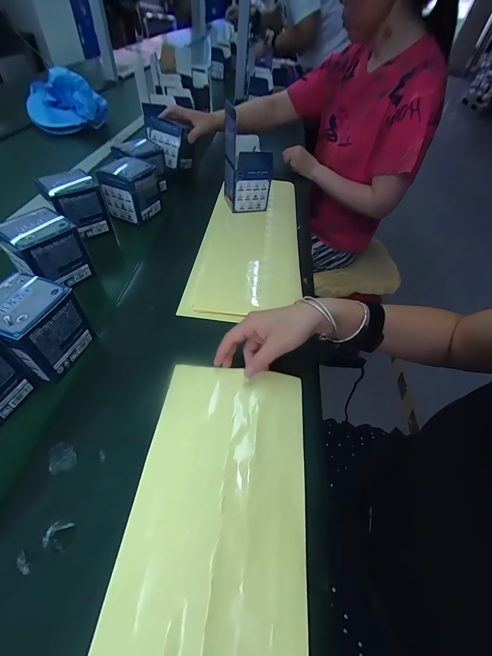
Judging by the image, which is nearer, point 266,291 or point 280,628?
point 280,628

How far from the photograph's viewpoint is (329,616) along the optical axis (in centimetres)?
34.5

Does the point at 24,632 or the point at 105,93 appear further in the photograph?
the point at 105,93

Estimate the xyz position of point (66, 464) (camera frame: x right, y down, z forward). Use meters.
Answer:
(-0.181, 0.137, 0.283)

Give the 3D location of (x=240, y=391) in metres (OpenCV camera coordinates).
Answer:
(-0.007, 0.076, 0.333)

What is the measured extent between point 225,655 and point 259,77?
55.49 inches

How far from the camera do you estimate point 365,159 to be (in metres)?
0.769

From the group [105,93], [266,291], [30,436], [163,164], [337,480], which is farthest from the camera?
[105,93]

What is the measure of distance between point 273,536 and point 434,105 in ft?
2.841

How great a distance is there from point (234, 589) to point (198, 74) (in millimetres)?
1363

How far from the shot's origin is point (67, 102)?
3.023 ft

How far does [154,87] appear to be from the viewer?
82.5cm

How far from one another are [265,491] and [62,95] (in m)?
1.264

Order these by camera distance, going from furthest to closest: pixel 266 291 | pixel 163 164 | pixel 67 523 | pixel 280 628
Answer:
pixel 266 291, pixel 163 164, pixel 67 523, pixel 280 628

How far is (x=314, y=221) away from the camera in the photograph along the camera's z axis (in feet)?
2.893

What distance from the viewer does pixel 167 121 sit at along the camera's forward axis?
641 millimetres

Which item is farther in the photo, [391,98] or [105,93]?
[105,93]

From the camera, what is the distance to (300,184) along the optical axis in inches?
31.99

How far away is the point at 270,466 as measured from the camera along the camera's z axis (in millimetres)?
293

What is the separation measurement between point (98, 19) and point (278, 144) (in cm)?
93.4

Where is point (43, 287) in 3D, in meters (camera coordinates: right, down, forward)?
(-0.231, -0.047, 0.320)

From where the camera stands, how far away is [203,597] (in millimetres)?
230

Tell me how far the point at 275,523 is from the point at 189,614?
0.306ft
